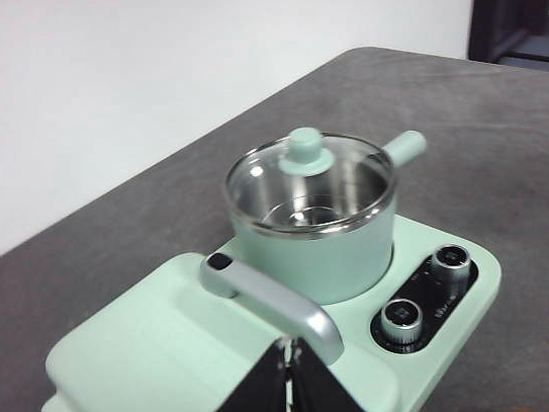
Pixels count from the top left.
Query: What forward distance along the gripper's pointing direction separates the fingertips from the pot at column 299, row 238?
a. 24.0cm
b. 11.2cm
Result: a
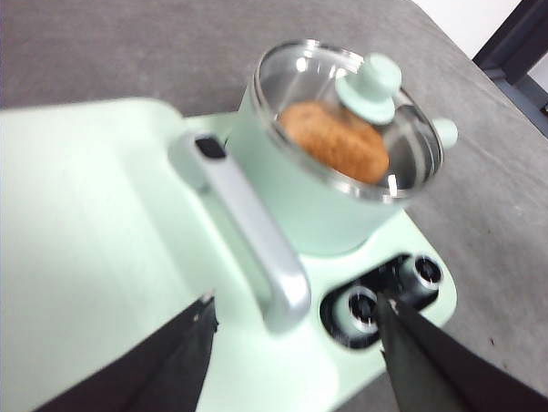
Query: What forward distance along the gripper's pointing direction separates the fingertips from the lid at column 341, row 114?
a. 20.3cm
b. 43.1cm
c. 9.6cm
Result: a
